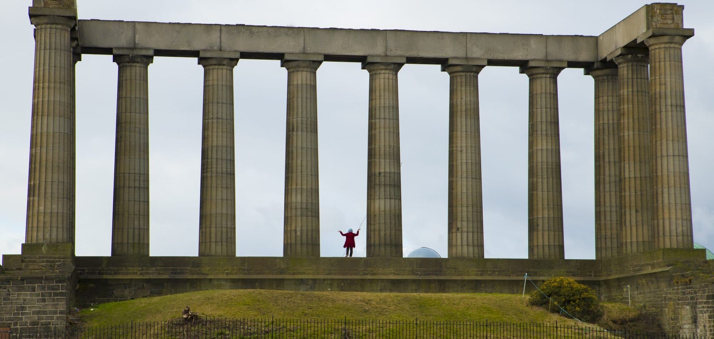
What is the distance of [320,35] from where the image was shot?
67875 millimetres

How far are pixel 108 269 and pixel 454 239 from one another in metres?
17.6

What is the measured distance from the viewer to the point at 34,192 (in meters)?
61.2

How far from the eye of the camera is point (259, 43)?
2655 inches

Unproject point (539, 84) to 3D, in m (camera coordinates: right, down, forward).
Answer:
(9.74, -4.53, 69.31)

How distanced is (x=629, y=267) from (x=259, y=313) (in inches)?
781

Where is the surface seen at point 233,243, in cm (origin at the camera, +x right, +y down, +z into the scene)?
(-623, 371, 6550)

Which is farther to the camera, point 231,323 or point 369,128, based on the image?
point 369,128

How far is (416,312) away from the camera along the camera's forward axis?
187 ft

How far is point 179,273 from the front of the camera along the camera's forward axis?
209 feet

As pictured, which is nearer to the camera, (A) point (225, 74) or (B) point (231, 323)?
(B) point (231, 323)

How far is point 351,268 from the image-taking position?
6462 centimetres

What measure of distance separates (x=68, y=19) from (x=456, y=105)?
2038 cm

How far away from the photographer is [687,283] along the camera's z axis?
58.9 metres

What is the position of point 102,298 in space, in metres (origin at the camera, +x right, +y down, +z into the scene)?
(-12.25, 6.21, 62.59)

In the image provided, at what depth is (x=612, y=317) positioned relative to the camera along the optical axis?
59688 millimetres

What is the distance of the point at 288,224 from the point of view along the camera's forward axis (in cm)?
6619

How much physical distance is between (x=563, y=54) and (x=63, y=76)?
2625cm

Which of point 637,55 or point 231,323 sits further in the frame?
point 637,55

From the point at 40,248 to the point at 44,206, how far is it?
2.60 meters

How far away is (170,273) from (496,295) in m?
15.9
